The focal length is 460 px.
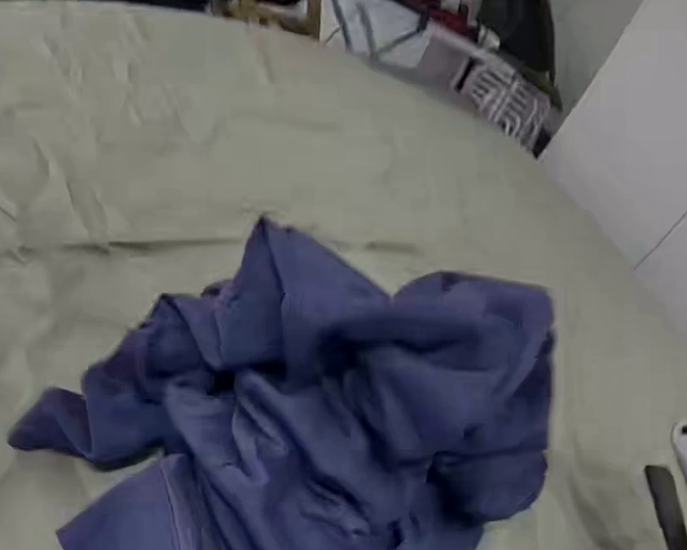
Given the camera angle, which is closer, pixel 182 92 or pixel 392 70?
pixel 182 92

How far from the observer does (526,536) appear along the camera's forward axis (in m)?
0.271

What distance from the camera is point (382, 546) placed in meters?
0.173

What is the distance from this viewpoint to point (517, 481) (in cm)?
19.8

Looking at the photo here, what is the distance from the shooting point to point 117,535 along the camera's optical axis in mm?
133

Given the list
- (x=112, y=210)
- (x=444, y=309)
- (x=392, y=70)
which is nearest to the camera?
(x=444, y=309)

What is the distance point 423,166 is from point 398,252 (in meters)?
0.247

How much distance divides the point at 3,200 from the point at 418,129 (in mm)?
642

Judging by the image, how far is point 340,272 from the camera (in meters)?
0.203

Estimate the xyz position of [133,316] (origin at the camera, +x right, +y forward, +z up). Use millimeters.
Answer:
(-117, 242, -20)

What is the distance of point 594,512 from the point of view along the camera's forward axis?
12.84 inches

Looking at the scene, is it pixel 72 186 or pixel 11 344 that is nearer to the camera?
pixel 11 344

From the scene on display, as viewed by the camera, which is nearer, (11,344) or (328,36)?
(11,344)

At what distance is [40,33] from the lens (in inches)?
20.19

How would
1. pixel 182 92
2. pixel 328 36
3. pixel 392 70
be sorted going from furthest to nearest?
pixel 328 36 > pixel 392 70 > pixel 182 92

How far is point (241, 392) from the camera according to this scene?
0.566ft

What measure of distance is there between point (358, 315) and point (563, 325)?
0.422 metres

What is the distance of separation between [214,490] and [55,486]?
7.9 centimetres

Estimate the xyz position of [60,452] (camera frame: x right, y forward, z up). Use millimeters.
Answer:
(-125, 167, -76)

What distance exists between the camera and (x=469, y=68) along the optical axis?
1672 millimetres

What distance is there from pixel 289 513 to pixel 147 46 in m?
0.648

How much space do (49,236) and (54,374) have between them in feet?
0.357

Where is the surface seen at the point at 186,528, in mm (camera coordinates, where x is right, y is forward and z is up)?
(-53, 138, -88)
